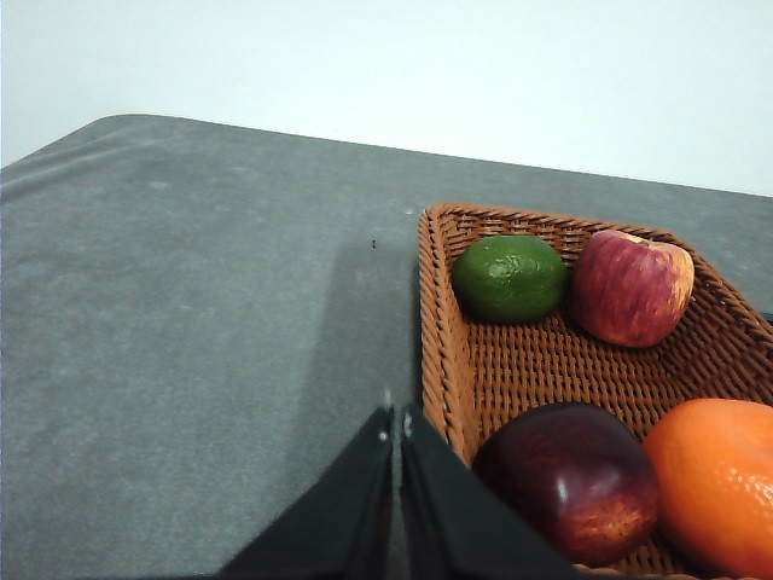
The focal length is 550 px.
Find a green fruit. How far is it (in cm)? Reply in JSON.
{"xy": [509, 278], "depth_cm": 34.1}
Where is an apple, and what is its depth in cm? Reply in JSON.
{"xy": [632, 280], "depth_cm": 32.8}
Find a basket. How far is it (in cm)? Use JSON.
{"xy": [487, 373], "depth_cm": 32.2}
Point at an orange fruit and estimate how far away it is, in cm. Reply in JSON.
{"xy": [709, 447], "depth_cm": 21.6}
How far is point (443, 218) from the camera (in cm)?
39.6
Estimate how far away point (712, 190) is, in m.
0.748
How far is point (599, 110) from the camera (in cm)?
70.0
